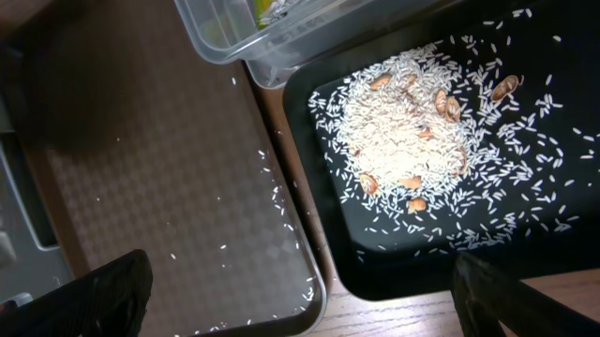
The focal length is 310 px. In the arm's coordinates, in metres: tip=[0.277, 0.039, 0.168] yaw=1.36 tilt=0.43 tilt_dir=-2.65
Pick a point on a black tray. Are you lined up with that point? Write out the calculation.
Black tray: at (392, 275)
Going straight down, the gripper lands at: (356, 188)
Error right in the image: about 0.032 m
Error up in the image: about -0.073 m
Image right, in the arm's axes = (cos(yaw), sin(yaw)) = (cos(1.36), sin(1.36)) = (0.209, 0.978)
Image up, in the arm's axes = (-sin(yaw), cos(yaw)) = (-0.978, 0.209)
Move = error right * image right + error up * image up = 0.032 * (0.209, 0.978) + (-0.073) * (-0.978, 0.209) = (0.078, 0.016) m
New position = tip + move = (0.277, 0.039) + (0.078, 0.016) = (0.355, 0.055) m
Length of the move = sqrt(0.078^2 + 0.016^2) = 0.080 m
Lined up (within 0.02 m)? 0.080 >= 0.02, so no
